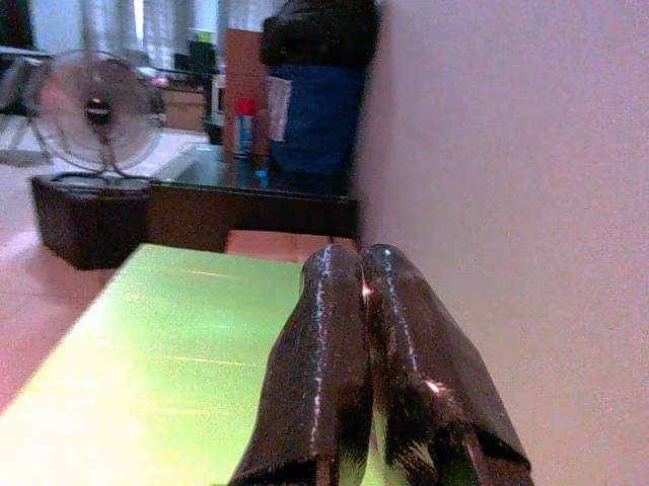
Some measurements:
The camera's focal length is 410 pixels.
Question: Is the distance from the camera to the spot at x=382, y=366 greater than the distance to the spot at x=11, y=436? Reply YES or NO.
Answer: NO

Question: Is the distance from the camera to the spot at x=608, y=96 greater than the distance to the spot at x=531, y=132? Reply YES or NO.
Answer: NO

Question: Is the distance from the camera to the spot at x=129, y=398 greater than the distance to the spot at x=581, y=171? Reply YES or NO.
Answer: YES

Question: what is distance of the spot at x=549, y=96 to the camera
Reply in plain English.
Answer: The spot at x=549, y=96 sits 14.5 in from the camera.

